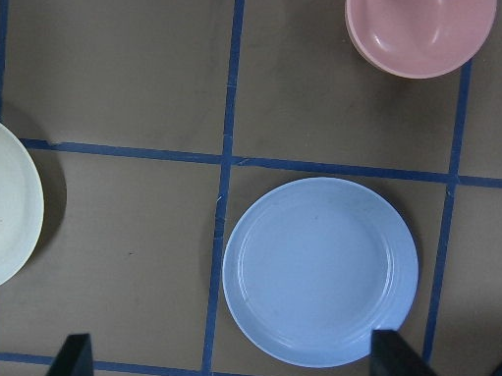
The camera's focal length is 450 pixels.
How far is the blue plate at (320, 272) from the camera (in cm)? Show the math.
Real size ≈ 20.4 cm
Edges: (222, 272), (418, 272)
Apparent size = 418 - 222 = 196 px
Distance = focal length × real size / apparent size = 450 × 20.4 / 196 = 46.8 cm
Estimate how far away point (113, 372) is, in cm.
50.8
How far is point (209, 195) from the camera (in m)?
0.488
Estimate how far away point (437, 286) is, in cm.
49.2
